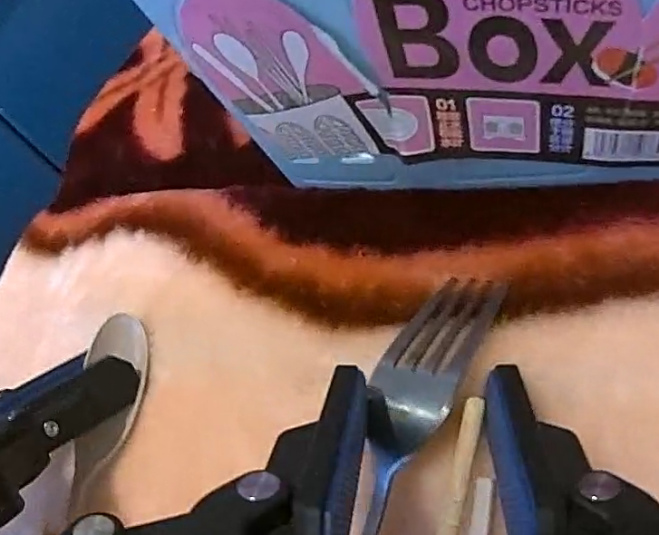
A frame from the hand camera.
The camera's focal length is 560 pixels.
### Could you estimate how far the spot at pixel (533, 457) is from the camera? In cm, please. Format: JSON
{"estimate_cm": 8.6}

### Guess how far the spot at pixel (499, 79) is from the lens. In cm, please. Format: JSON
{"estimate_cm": 12.0}

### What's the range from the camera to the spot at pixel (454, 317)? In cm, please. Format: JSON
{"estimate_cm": 13.5}

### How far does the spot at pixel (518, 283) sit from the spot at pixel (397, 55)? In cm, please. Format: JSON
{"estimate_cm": 6.4}

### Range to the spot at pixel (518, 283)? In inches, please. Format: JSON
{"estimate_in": 5.3}

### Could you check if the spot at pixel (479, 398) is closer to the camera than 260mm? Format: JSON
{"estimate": true}

